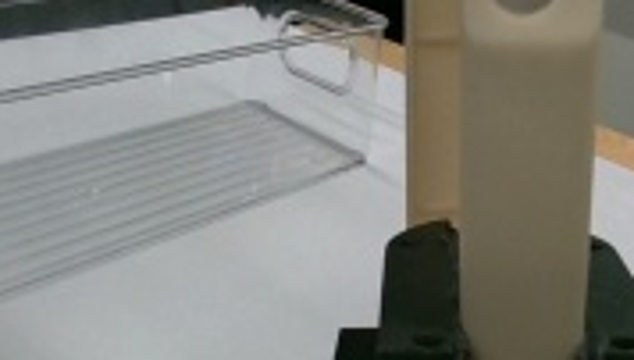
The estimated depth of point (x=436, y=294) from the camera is 8.7 cm.
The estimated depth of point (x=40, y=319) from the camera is 28.0 cm.
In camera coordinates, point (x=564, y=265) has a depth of 7.0 cm.
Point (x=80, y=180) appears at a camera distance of 32.2 cm.
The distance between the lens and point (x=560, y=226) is 6.9 cm.
